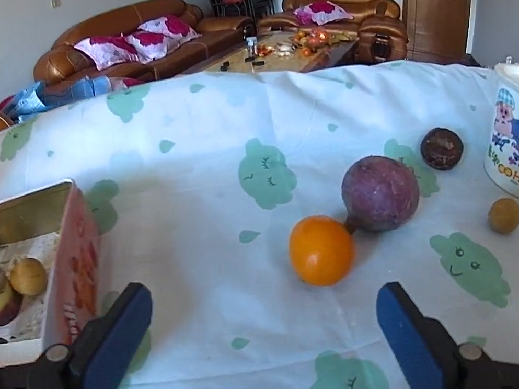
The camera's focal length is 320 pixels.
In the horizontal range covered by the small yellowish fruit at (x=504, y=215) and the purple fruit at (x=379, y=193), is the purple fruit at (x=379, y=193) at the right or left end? left
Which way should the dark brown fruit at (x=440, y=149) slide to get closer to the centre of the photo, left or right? left
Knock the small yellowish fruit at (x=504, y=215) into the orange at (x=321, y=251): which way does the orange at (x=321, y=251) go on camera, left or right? left
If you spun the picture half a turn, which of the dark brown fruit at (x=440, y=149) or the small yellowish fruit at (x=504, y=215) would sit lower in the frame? the dark brown fruit
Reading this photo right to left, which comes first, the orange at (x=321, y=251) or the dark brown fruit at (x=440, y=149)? the dark brown fruit
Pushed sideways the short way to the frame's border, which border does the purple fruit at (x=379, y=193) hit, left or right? right
